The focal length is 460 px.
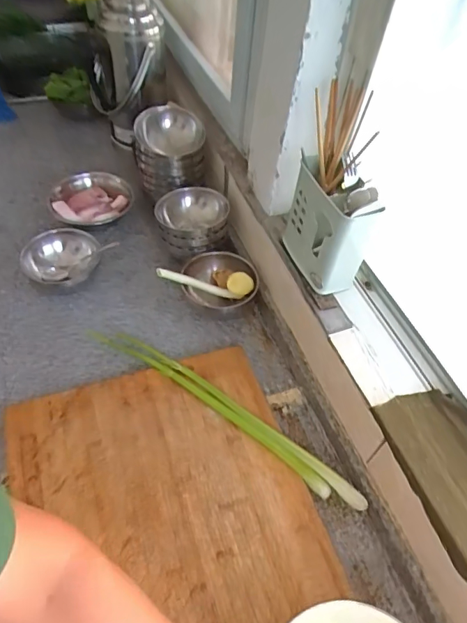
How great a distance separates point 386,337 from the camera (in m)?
0.698

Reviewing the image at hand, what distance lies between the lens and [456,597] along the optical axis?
56.8 centimetres

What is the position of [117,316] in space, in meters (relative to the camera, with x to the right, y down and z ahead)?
(-0.220, 0.009, 0.879)

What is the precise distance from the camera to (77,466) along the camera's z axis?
2.194 feet

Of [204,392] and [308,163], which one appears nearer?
[308,163]

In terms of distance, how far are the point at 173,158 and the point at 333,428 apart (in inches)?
23.98

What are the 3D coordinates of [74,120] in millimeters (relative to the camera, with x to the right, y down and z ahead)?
(-467, -561, 1360)

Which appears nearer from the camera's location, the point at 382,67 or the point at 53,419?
the point at 382,67

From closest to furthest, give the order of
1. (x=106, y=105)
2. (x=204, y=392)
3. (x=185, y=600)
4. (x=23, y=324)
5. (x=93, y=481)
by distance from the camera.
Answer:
(x=185, y=600) < (x=93, y=481) < (x=204, y=392) < (x=23, y=324) < (x=106, y=105)

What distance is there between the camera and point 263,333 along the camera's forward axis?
2.841 feet

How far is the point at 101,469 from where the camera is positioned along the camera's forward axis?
66.2 cm

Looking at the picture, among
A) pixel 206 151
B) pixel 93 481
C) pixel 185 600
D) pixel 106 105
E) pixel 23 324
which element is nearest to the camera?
pixel 185 600

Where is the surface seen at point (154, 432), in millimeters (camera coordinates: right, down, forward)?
(-120, 184, 704)

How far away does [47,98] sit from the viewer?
4.568ft

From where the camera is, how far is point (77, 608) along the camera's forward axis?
34.2cm

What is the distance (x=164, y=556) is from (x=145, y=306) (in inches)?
17.62

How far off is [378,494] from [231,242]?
1.798ft

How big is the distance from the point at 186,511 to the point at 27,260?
531mm

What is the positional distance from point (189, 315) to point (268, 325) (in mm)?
154

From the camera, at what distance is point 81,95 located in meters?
1.275

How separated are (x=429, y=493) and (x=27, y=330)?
710 mm

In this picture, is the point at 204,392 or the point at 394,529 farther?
the point at 204,392

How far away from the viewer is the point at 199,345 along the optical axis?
83.7cm
